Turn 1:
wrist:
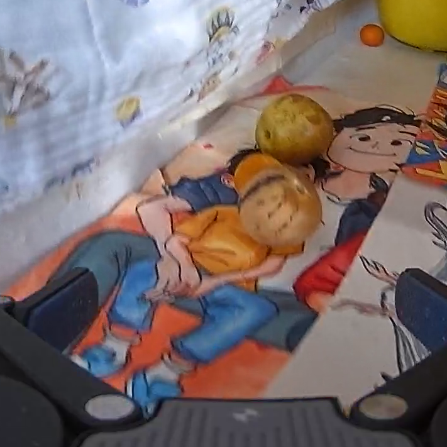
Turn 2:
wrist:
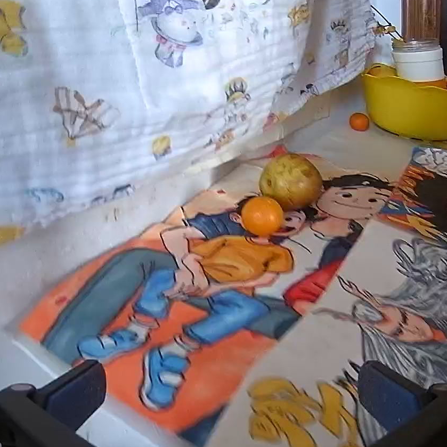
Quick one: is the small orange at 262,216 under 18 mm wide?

no

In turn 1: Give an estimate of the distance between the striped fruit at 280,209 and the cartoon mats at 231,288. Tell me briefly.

They're about 51 mm apart.

